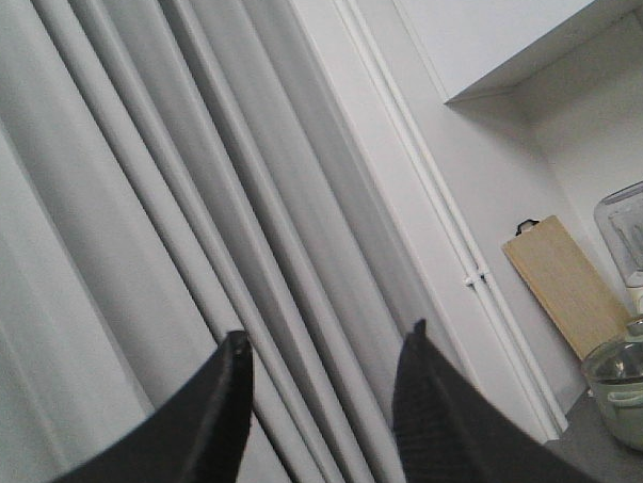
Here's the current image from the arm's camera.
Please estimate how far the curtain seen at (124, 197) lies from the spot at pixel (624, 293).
1.302 metres
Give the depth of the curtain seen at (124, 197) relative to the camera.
0.683 metres
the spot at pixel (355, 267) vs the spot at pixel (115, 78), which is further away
the spot at pixel (355, 267)
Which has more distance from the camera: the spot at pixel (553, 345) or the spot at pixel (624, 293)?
the spot at pixel (624, 293)
